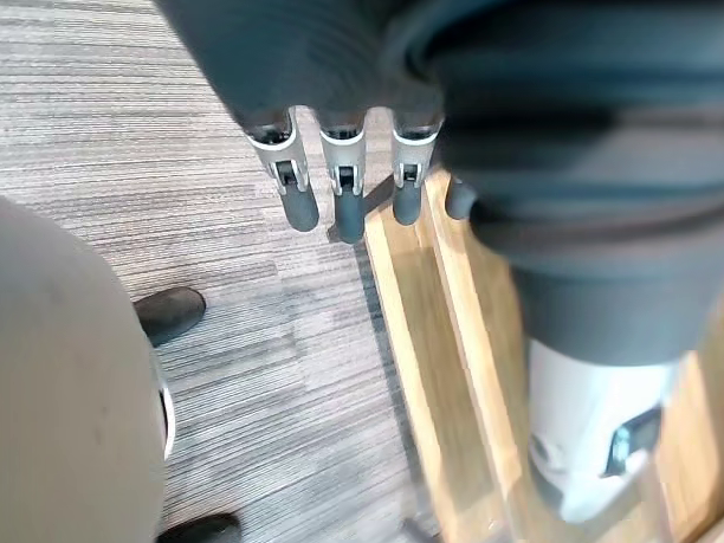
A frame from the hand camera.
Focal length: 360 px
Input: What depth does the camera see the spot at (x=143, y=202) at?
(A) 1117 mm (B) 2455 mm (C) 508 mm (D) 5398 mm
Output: (C) 508 mm
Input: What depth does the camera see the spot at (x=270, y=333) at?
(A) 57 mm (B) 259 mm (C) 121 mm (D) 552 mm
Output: (D) 552 mm
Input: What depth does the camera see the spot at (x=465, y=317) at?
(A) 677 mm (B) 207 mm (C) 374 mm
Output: (C) 374 mm
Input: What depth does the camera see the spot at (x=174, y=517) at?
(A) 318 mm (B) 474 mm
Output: (B) 474 mm
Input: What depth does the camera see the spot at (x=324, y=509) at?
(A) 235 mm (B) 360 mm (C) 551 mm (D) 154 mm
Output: (C) 551 mm
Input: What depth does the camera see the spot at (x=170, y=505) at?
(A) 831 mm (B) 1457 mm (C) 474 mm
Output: (C) 474 mm
